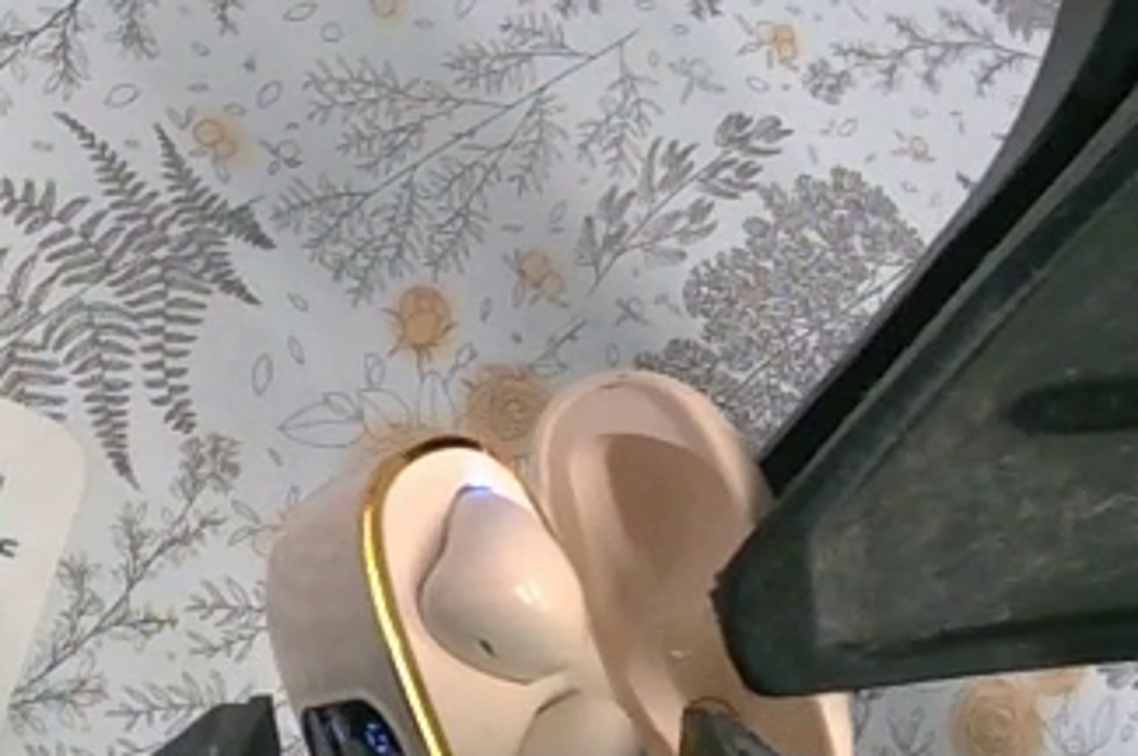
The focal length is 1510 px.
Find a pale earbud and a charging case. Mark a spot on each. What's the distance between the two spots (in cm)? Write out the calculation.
Pale earbud: at (502, 603), depth ≈ 13.6 cm
Charging case: at (646, 484), depth ≈ 14.9 cm
Offset across the image ≈ 1.8 cm
Depth offset = 14.9 - 13.6 = 1.3 cm
Total distance = √(offset across the image² + depth offset²) = √(1.8² + 1.3²) = 2.2 cm
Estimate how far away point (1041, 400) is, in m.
0.139
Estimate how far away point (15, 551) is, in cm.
39.9
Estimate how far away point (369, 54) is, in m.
0.477
